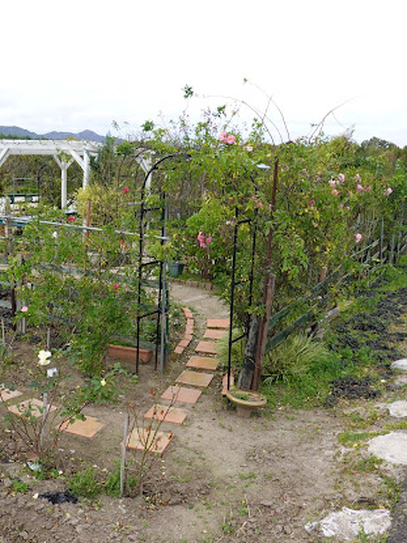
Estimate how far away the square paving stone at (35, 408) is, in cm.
364.8
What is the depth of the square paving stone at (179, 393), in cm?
422.3
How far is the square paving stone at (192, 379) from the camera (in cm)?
455.1
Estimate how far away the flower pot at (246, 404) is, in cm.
388.9
